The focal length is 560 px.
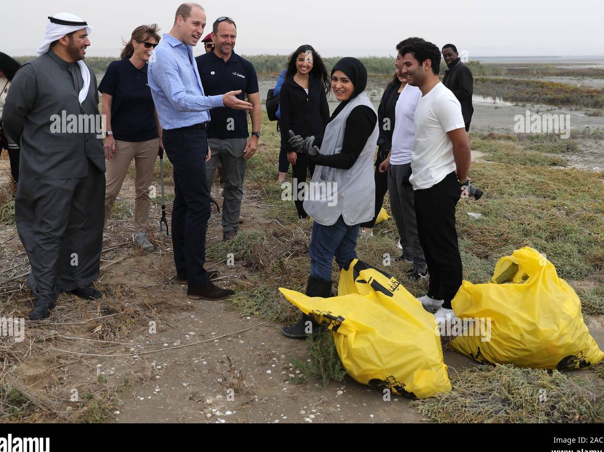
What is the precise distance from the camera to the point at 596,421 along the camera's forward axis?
2.82 m

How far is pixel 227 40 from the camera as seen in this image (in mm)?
4800

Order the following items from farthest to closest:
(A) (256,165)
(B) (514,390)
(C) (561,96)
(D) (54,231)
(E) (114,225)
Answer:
1. (C) (561,96)
2. (A) (256,165)
3. (E) (114,225)
4. (D) (54,231)
5. (B) (514,390)

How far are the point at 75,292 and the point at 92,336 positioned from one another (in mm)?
659

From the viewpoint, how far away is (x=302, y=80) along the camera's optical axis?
5.68m

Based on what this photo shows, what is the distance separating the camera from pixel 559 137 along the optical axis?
14.3 m

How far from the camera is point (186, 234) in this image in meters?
4.12

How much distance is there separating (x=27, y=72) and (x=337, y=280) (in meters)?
2.65

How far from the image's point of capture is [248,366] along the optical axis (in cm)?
339

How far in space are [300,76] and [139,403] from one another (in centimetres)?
373

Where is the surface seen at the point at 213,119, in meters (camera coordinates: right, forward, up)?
(-0.80, 5.09, 0.96)

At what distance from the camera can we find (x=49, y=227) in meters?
3.89

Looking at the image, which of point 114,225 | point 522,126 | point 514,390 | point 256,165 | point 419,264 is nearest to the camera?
point 514,390

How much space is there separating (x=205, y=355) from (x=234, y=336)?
0.31m

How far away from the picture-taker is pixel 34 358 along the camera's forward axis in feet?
11.1

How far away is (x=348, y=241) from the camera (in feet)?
11.8

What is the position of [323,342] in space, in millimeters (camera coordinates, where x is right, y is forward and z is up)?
(128, 3421, -708)

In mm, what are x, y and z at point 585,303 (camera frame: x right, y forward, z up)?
(2182, 4314, -595)

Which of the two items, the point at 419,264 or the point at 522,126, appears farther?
the point at 522,126

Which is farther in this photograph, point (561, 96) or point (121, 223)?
point (561, 96)

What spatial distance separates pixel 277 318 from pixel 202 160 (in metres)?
1.25

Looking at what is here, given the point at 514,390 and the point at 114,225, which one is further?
the point at 114,225

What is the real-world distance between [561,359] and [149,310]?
270 centimetres
